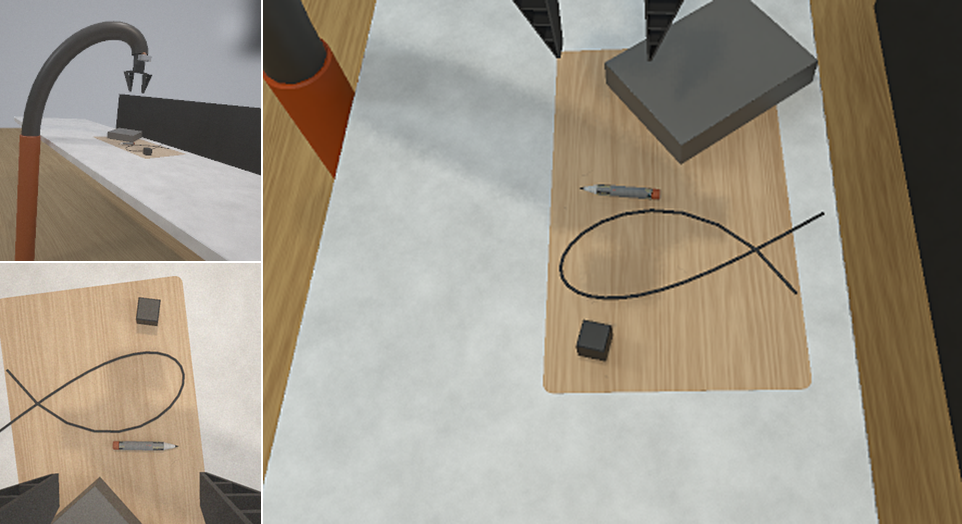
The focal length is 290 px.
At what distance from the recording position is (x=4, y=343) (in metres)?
0.41

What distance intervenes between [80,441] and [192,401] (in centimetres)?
16.8

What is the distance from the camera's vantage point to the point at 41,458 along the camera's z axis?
415mm

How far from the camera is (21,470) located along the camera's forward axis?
0.42 m

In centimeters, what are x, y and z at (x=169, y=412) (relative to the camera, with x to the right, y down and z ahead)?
(5.5, 2.7, 40.0)

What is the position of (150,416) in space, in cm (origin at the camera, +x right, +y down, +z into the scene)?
(2.8, 3.3, 40.2)

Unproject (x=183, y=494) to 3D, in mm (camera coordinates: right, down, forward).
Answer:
(75, 144, 402)

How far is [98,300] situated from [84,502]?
27.4 cm

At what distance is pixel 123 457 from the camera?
0.41 metres

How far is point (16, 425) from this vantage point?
416 mm

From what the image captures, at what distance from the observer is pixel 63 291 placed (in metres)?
0.41

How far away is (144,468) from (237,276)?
29.9 cm

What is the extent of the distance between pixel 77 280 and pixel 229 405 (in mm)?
277

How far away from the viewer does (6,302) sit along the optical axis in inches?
16.23

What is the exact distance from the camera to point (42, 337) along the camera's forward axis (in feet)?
1.34

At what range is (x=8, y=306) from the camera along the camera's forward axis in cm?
41.2
